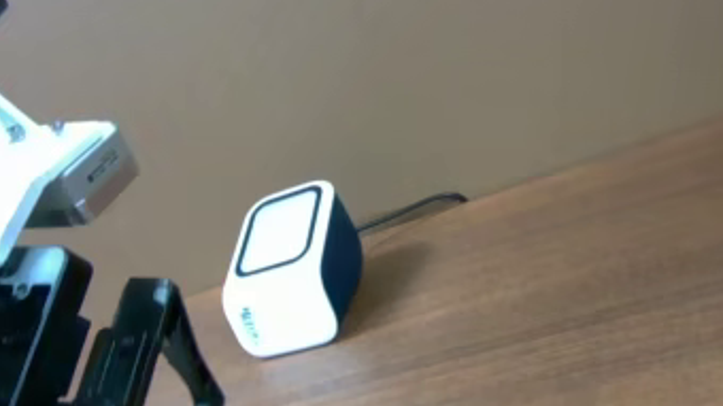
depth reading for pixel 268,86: 62.8 cm
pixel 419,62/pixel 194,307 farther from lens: pixel 194,307
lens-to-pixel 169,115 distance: 66.2 cm
